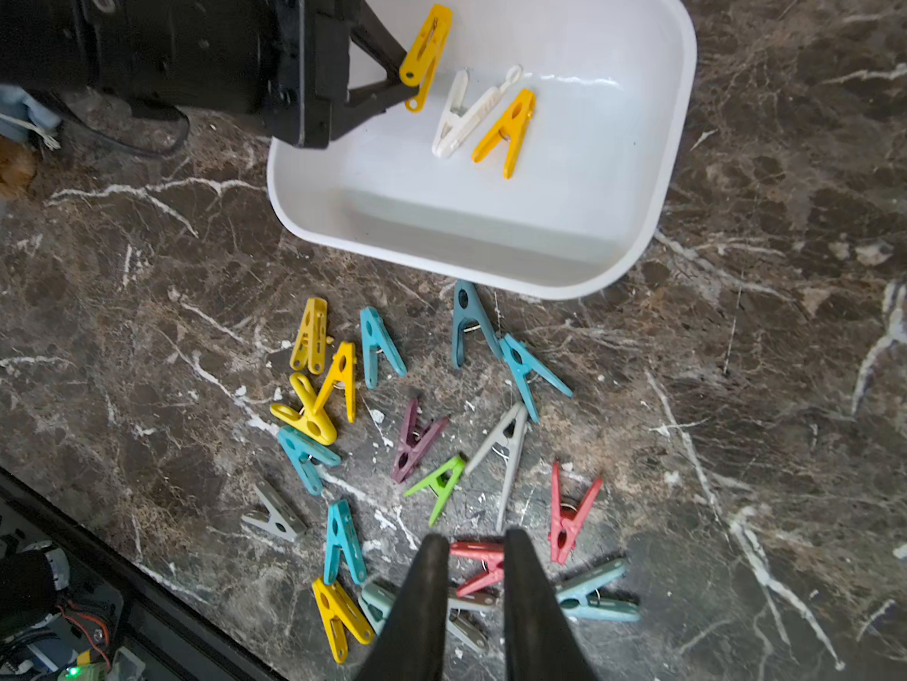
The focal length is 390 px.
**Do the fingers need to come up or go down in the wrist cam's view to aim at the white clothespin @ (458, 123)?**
up

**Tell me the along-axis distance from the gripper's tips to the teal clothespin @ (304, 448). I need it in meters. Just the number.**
0.166

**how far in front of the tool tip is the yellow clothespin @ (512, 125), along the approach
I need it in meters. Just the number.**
0.232

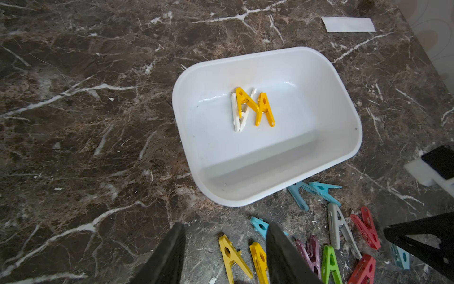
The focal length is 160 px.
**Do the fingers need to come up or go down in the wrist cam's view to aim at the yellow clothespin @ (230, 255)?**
down

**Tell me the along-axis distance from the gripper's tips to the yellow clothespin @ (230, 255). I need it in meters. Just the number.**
0.053

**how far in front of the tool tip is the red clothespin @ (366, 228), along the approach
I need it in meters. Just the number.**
0.100

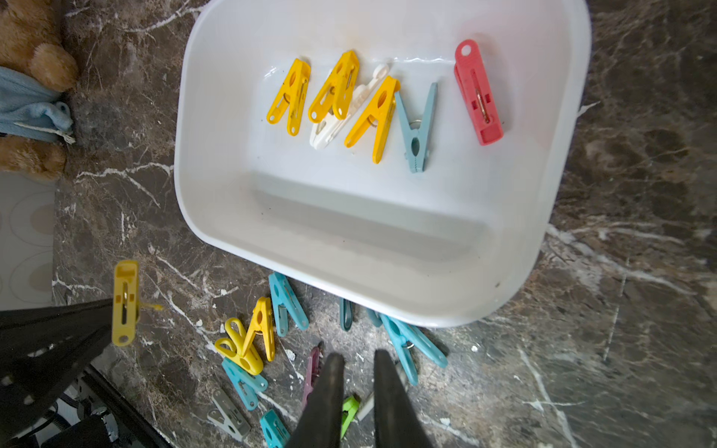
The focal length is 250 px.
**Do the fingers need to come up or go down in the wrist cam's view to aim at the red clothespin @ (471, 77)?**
up

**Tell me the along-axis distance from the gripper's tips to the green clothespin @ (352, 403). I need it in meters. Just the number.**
0.062

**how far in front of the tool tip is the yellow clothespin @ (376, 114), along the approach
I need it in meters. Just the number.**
0.132

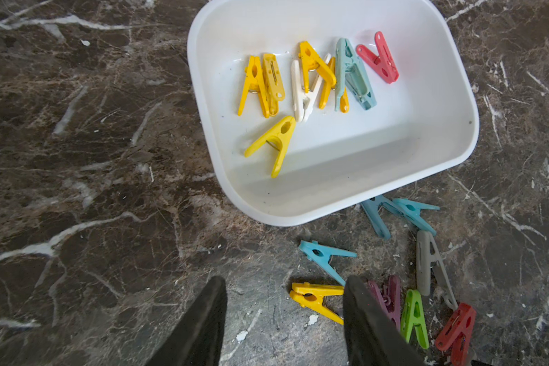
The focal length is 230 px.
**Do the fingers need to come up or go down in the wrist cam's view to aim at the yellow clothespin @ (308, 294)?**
down

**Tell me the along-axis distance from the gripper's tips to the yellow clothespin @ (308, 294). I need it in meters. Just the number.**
0.072

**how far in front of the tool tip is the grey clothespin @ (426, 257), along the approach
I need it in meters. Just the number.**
0.107

